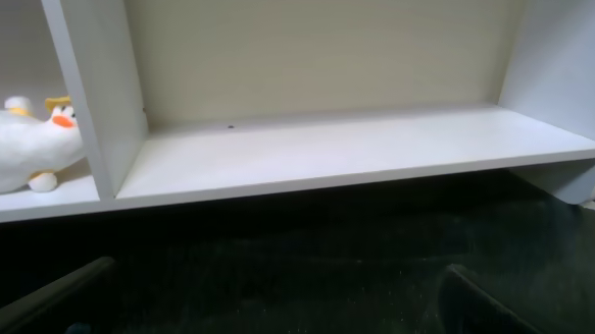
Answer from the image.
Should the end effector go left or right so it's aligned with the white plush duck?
Left.
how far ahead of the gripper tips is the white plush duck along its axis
About 17.8 centimetres.
